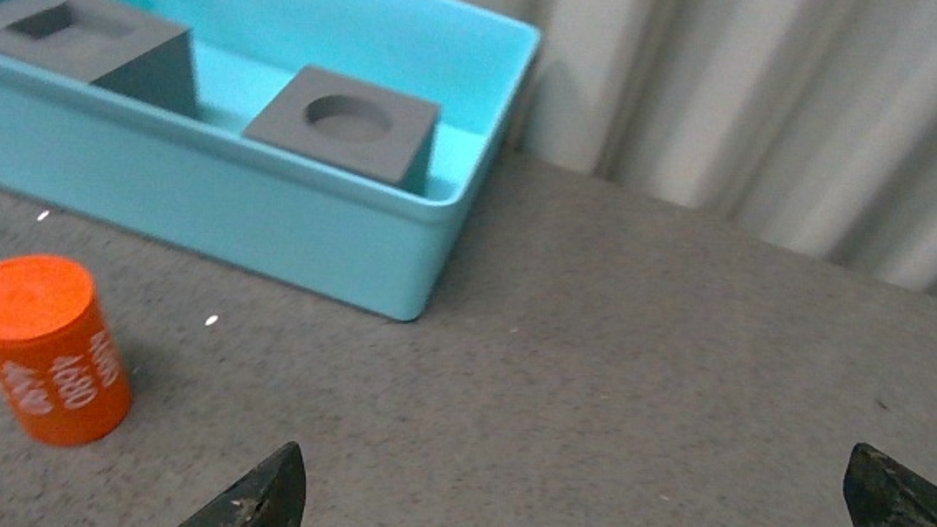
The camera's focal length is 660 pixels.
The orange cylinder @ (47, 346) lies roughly 23.9 cm from the fingertips.
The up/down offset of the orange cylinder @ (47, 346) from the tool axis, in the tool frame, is 6.7 cm down.
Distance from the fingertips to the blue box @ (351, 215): 26.1 cm.
